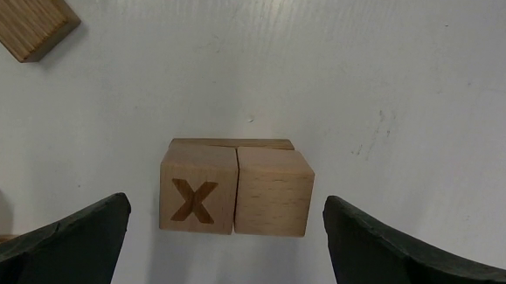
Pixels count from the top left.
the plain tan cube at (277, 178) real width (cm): 2.9
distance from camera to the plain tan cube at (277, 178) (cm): 13.4
